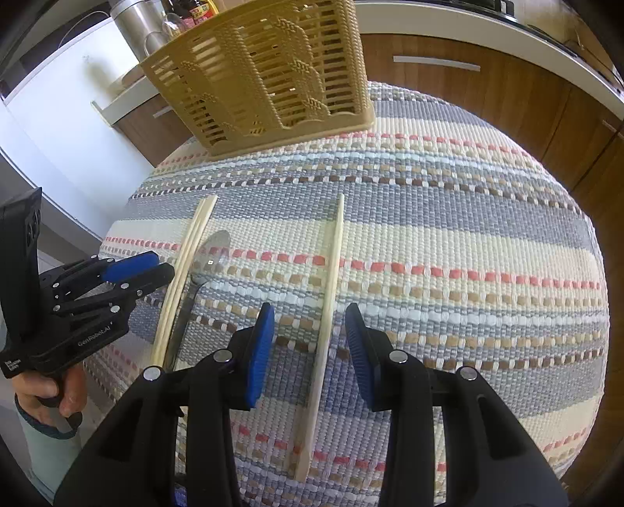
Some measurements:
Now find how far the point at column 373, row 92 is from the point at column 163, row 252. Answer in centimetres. 28.3 centimetres
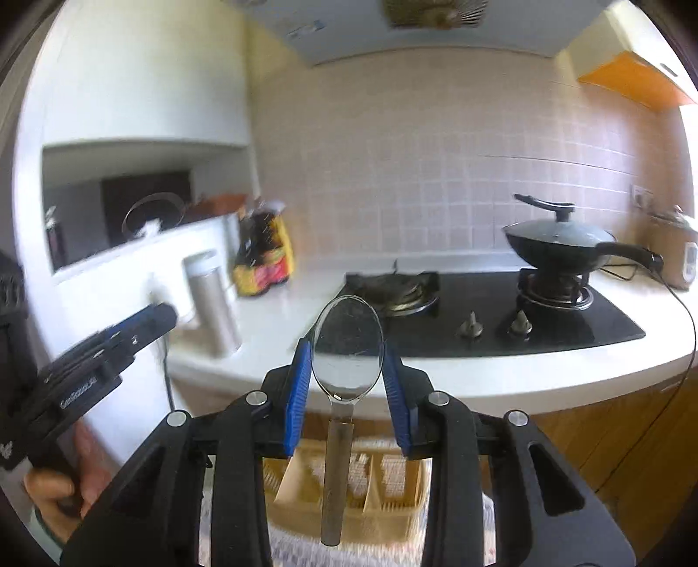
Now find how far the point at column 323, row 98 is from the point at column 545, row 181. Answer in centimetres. 78.1 centimetres
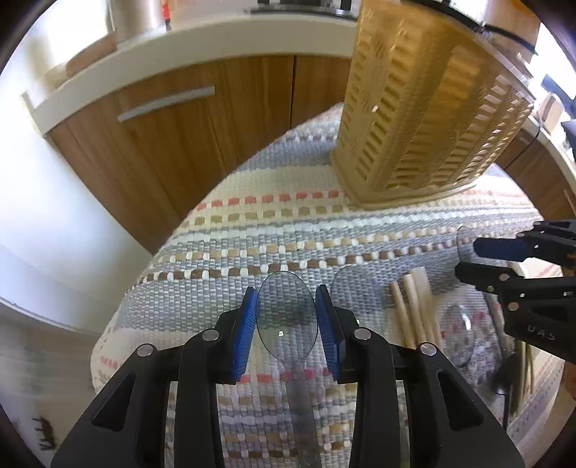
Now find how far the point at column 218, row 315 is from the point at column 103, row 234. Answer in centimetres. 38.3 centimetres
